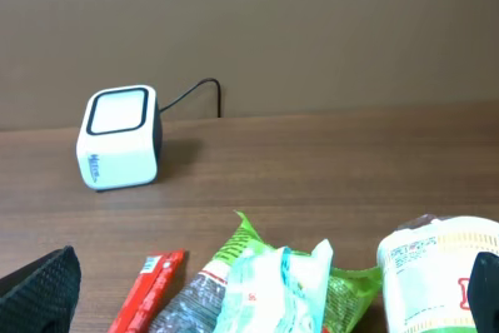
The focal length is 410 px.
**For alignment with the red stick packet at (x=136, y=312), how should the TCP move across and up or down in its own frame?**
left 9.8 cm, down 17.0 cm

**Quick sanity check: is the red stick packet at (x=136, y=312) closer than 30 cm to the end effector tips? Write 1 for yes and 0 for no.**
1

